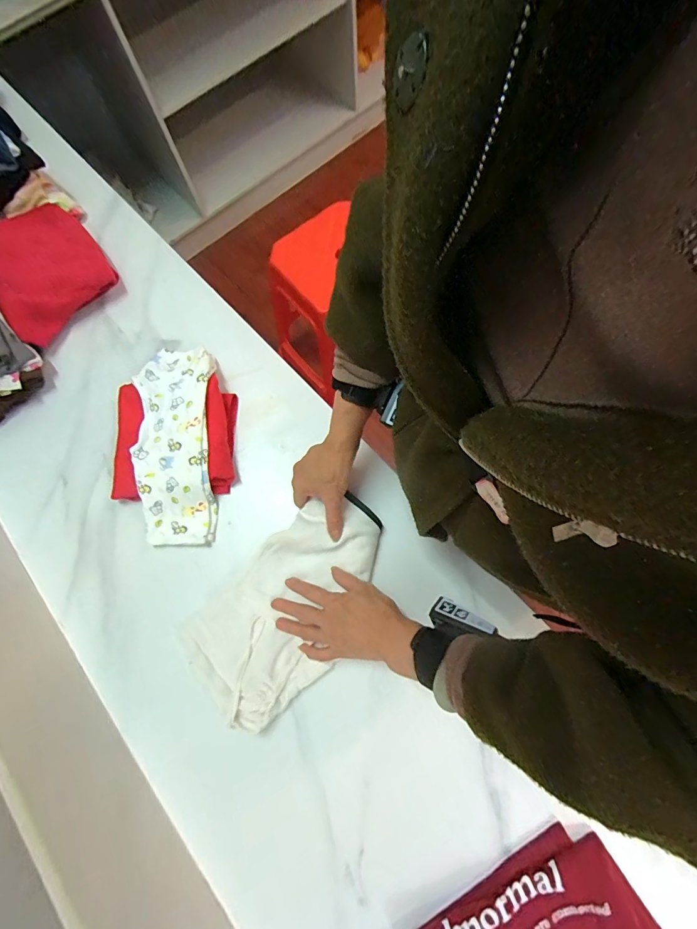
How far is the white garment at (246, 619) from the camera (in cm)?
48.3
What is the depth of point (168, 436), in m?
0.535
